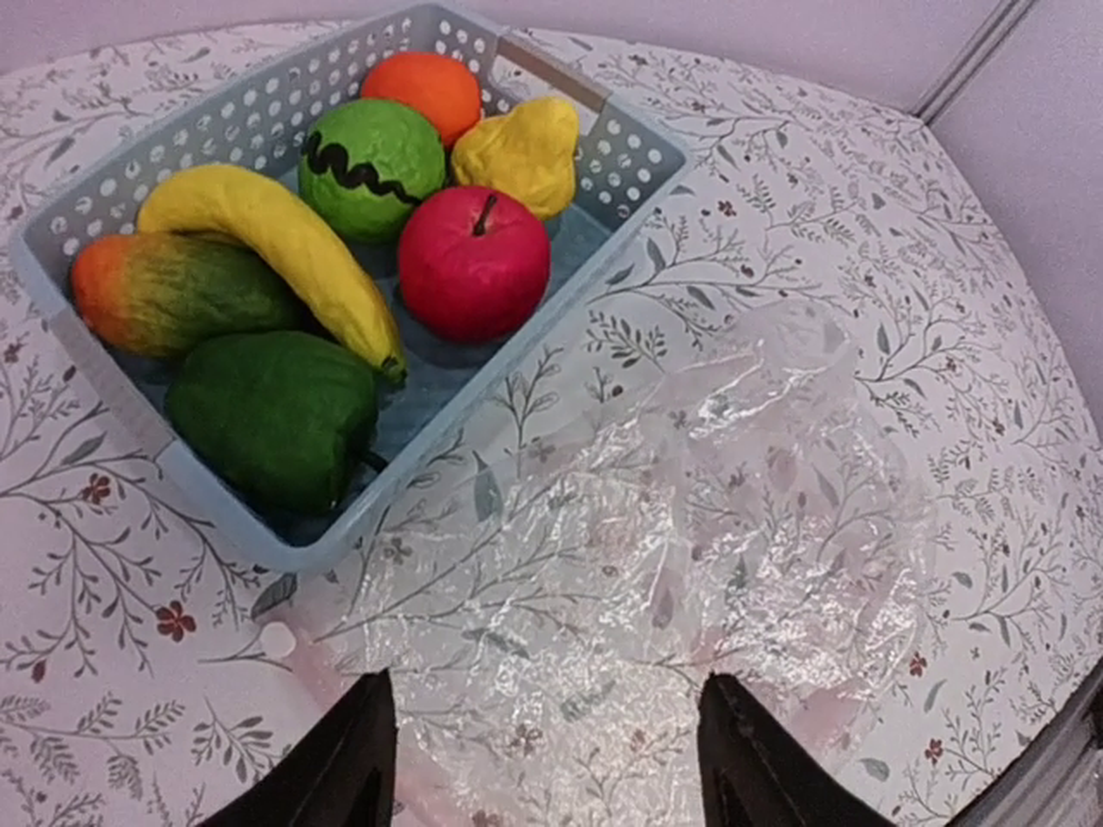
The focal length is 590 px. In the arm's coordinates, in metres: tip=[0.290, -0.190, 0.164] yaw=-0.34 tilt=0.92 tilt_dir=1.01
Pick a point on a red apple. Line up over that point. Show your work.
Red apple: pixel (473, 245)
Where the gripper would land: (443, 677)
Error right in the picture ≈ -0.007 m, after correcting for the viewing angle (in raw pixels, the point is right of the landing spot)
Error up in the picture ≈ 0.179 m
Picture right, in the arm's axes = (cos(yaw), sin(yaw)) = (cos(-0.34), sin(-0.34)) = (0.943, -0.333)
Picture up, in the arm's axes = (-sin(yaw), cos(yaw)) = (0.333, 0.943)
Move = error right · picture right + error up · picture up = -0.007 · (0.943, -0.333) + 0.179 · (0.333, 0.943) = (0.053, 0.171) m
Target = tip + move = (0.290, -0.190) + (0.053, 0.171) = (0.343, -0.019) m
Distance to move = √(0.053² + 0.171²) = 0.179 m
Lined up before the move (within 0.02 m)? 0.179 ≥ 0.02, so no
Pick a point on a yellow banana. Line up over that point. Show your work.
Yellow banana: pixel (228, 198)
Where the gripper would land: (443, 677)
Error right in the picture ≈ -0.121 m
Error up in the picture ≈ 0.185 m
Picture right, in the arm's axes = (cos(yaw), sin(yaw)) = (cos(-0.34), sin(-0.34)) = (0.943, -0.333)
Picture up, in the arm's axes = (-sin(yaw), cos(yaw)) = (0.333, 0.943)
Move = error right · picture right + error up · picture up = -0.121 · (0.943, -0.333) + 0.185 · (0.333, 0.943) = (-0.052, 0.215) m
Target = tip + move = (0.290, -0.190) + (-0.052, 0.215) = (0.238, 0.025) m
Distance to move = √((-0.052)² + 0.215²) = 0.221 m
Lined up before the move (within 0.02 m)? 0.221 ≥ 0.02, so no
